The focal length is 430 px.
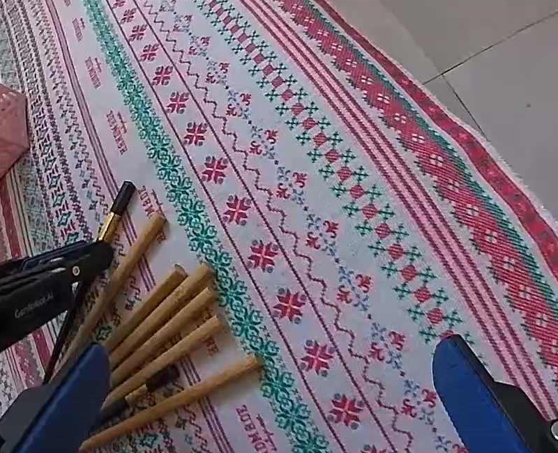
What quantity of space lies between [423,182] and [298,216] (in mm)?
62

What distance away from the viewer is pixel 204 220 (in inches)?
9.19

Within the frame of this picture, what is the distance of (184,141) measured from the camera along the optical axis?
0.25m

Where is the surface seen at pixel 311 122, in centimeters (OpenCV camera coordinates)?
(1.7, -5.3, 21.6)

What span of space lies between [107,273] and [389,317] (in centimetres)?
17.4

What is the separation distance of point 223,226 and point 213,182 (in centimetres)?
2.6

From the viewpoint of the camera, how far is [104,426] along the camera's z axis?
9.33 inches

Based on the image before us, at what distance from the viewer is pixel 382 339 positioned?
0.602 ft

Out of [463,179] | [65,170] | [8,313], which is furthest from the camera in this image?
[65,170]

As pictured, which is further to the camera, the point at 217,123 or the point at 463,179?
the point at 217,123

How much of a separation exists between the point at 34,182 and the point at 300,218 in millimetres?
234

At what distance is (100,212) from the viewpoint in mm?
270

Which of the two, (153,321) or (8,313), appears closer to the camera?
(8,313)

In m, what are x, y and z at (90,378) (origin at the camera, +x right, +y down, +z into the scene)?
(-0.048, 0.039, 0.097)

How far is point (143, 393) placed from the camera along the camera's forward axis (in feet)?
0.74

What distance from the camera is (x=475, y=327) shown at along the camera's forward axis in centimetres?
16.7

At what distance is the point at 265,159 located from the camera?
0.23m

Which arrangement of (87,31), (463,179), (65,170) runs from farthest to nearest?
(87,31)
(65,170)
(463,179)

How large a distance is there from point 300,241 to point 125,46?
0.689 ft

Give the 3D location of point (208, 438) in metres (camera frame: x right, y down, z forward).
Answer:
(-0.037, 0.114, 0.209)

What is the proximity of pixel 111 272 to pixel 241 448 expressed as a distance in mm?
133

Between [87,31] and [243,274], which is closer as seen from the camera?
[243,274]

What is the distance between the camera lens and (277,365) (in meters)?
0.20
